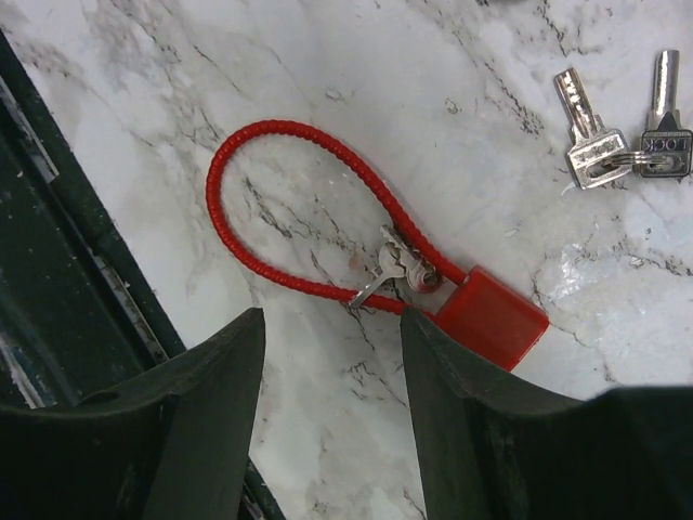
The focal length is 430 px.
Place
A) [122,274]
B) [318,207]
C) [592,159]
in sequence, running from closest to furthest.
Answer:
[592,159] → [318,207] → [122,274]

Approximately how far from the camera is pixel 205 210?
18.0cm

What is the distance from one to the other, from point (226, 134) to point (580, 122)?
0.132m

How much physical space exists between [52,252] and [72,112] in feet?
0.220

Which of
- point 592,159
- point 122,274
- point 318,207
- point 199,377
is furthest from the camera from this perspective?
point 122,274

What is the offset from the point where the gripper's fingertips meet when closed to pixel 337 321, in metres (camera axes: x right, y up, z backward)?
(0.001, -0.005, -0.029)

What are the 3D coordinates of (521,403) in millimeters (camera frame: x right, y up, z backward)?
(27, -23, -67)

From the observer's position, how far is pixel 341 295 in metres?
0.167

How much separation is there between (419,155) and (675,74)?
8.6cm

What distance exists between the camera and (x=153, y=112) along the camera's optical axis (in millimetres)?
176

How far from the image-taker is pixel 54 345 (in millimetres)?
209

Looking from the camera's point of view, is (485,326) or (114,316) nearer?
(485,326)

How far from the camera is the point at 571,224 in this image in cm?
15.3

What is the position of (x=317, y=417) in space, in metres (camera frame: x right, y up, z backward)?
(-0.014, -0.069, -0.188)

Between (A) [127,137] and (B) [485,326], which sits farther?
(A) [127,137]

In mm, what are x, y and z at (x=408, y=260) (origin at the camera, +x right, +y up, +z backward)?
(23, 1, -164)

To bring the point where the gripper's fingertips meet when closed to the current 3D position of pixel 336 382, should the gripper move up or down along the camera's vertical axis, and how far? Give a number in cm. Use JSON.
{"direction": "down", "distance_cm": 3.2}

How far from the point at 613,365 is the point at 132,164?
211mm

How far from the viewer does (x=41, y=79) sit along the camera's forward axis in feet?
0.602

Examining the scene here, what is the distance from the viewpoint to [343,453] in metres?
0.189

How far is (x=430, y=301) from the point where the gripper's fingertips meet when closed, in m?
0.043

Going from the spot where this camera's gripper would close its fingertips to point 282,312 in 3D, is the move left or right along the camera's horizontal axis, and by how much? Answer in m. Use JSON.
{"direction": "left", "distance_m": 0.023}

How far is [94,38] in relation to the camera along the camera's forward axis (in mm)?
175

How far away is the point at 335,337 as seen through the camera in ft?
0.588

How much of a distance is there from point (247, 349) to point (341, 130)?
0.296 ft

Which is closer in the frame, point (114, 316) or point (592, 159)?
point (592, 159)

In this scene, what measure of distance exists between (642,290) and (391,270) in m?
0.091
